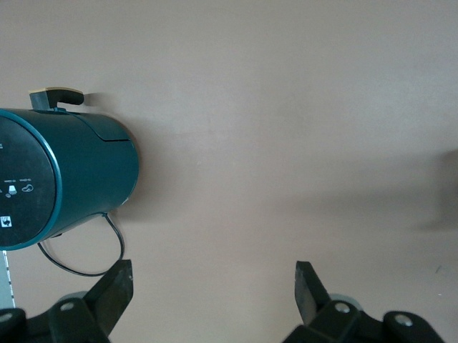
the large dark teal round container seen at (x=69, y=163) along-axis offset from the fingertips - 249 millimetres
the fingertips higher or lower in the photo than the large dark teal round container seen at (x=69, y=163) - lower
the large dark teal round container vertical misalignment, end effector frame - up: 56 millimetres
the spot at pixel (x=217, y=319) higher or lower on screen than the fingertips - lower
